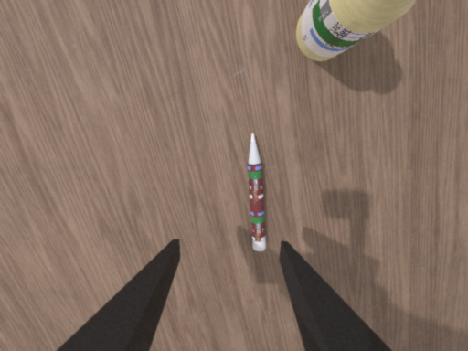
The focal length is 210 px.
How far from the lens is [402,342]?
0.972 feet

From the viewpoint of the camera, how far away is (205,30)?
19.2 cm

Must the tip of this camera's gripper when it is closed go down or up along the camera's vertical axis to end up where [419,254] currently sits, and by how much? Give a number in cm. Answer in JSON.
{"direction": "down", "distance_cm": 4.6}

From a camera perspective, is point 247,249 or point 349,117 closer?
point 349,117

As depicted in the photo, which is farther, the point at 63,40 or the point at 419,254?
the point at 419,254

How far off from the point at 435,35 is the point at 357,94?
0.270 ft

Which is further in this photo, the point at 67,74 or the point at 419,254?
the point at 419,254

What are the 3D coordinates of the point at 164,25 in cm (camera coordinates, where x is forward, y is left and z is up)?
(19.0, 6.3, 13.8)

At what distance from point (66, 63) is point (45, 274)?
0.255m

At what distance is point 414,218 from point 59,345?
0.505m

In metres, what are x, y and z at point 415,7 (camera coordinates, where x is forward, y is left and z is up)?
(0.187, -0.163, 0.151)

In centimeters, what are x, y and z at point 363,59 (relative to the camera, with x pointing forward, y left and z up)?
(19.8, -12.3, 11.0)

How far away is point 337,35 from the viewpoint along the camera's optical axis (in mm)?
142

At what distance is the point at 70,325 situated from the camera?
11.32 inches

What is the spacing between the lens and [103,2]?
18.6cm

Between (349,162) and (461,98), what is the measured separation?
0.121m

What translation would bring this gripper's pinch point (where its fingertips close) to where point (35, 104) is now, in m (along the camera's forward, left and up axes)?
(0.064, 0.197, 0.123)

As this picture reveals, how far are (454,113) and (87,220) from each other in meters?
0.414

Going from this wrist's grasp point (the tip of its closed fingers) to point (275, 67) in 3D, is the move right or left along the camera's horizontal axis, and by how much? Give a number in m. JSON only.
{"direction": "right", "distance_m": 0.043}

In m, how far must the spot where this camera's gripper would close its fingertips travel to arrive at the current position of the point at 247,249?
0.117

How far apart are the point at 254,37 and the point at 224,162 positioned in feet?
0.399

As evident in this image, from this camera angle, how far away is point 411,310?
0.921 feet

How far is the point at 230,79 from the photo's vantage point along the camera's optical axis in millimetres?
203

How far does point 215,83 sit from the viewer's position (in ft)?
0.669

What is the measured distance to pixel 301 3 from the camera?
18.6 centimetres
